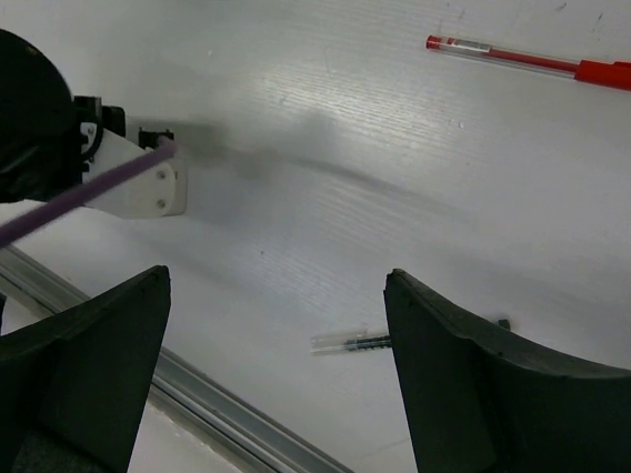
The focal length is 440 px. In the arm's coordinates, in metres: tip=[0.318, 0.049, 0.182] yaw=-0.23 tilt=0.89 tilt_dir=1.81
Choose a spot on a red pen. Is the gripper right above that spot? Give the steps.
Red pen: pixel (620, 74)
Where the gripper would land: (408, 227)
Offset right in the image: about 0.109 m
Offset up in the image: about 0.086 m
Image right, in the arm's axes = (cos(yaw), sin(yaw)) = (cos(-0.23), sin(-0.23)) = (0.974, -0.228)
Image up, in the arm's axes = (-sin(yaw), cos(yaw)) = (0.228, 0.974)
Move = offset right * image right + offset up * image up = 0.109 * (0.974, -0.228) + 0.086 * (0.228, 0.974) = (0.126, 0.059) m
Goal = tip + move = (0.318, 0.049) + (0.126, 0.059) = (0.444, 0.108) m
Distance to move = sqrt(0.126^2 + 0.059^2) = 0.139 m
Lined up (within 0.02 m)? 0.139 >= 0.02, so no
